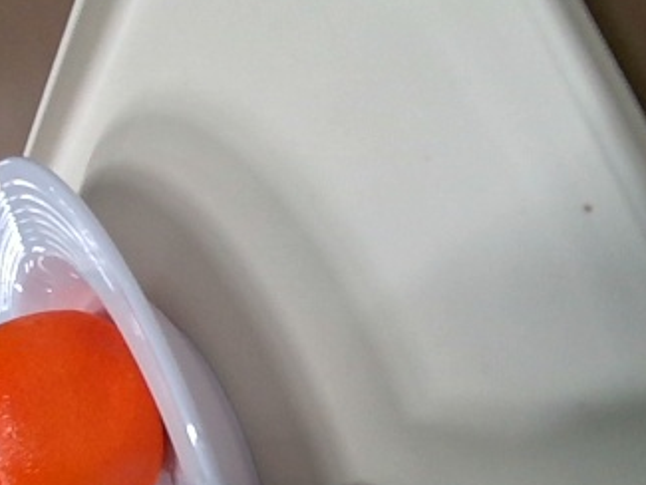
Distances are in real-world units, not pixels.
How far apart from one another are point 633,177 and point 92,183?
206mm

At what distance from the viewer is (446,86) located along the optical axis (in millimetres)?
128

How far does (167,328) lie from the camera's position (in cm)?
21.9

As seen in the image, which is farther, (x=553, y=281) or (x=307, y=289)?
(x=307, y=289)

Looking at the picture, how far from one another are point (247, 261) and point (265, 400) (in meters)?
0.04

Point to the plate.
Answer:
(193, 382)

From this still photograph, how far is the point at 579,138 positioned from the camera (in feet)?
0.36

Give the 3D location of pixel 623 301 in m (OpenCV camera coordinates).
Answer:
(0.041, 0.008, 0.110)

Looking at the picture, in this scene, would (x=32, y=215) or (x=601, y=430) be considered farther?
(x=32, y=215)

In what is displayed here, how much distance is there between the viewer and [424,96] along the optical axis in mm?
132

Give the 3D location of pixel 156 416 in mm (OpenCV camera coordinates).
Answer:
(-52, 54, 232)

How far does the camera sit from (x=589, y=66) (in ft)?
0.34

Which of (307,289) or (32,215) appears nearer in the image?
(307,289)

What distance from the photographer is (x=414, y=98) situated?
0.440 ft

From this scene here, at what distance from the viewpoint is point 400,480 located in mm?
160

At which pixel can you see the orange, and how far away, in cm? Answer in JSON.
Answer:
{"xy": [62, 424], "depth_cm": 21.6}

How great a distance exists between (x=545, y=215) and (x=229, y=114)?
9.0 cm

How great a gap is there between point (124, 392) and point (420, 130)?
13.6 cm

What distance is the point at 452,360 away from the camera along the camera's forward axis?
0.14m
